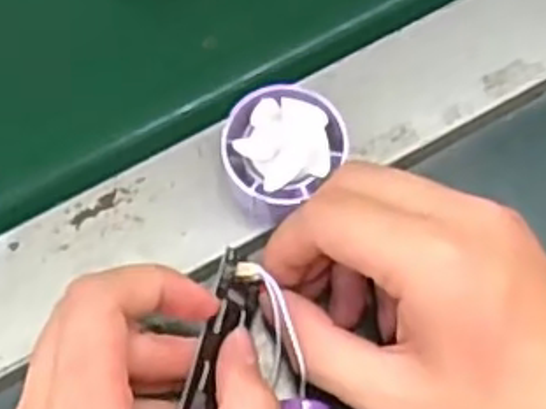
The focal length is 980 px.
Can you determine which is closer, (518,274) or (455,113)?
(518,274)

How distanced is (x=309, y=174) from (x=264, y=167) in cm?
1.7

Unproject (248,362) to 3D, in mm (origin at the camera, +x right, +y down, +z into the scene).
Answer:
(-8, 53, 332)

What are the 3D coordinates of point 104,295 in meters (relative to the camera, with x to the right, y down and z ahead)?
(-0.051, 0.027, 0.299)

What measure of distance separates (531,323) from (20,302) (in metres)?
0.185

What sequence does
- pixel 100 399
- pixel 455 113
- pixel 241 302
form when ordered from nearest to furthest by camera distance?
pixel 100 399, pixel 241 302, pixel 455 113

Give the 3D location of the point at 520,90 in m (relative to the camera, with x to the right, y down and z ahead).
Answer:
(0.100, -0.046, 0.391)

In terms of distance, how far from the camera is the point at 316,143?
1.164 feet

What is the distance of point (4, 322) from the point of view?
36.5 centimetres

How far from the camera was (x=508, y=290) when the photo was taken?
30.3cm

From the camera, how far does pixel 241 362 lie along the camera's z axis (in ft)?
1.088

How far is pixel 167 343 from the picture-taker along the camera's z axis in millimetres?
330

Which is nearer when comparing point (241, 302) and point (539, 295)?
point (539, 295)

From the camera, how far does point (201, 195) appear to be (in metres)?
0.379

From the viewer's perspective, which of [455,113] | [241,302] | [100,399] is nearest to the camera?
[100,399]

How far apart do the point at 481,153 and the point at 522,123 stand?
2.1 cm

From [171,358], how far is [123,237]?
2.52 inches

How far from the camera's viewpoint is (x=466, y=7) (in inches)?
15.87

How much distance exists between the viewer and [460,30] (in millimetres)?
399

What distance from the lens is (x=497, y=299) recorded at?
300 millimetres

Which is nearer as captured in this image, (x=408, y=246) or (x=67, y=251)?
(x=408, y=246)

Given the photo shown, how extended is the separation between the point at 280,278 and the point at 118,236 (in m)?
0.071

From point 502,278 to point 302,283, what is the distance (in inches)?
3.22
